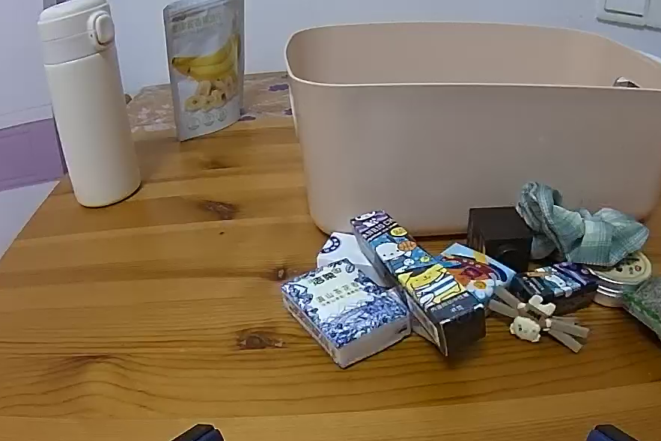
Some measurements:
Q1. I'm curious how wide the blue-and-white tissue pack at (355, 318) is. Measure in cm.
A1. Roughly 5.0 centimeters.

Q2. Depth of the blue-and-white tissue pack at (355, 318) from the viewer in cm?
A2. I'd say 29.4 centimeters.

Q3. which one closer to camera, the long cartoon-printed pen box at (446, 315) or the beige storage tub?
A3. The long cartoon-printed pen box is nearer.

